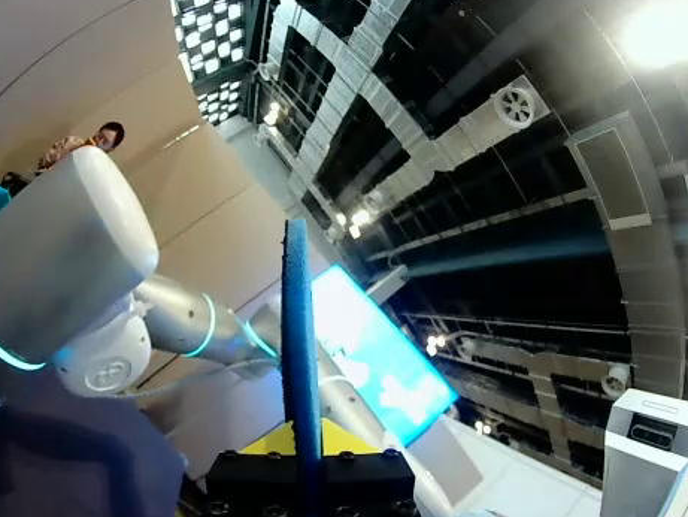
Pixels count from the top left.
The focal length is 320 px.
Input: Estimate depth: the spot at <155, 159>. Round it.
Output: 2.3 meters.
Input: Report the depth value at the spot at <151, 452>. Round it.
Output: 0.7 meters.
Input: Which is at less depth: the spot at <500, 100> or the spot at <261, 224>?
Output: The spot at <261, 224>.
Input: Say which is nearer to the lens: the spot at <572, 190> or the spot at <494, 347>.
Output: The spot at <572, 190>.
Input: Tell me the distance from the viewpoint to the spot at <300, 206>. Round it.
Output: 9.3 meters.
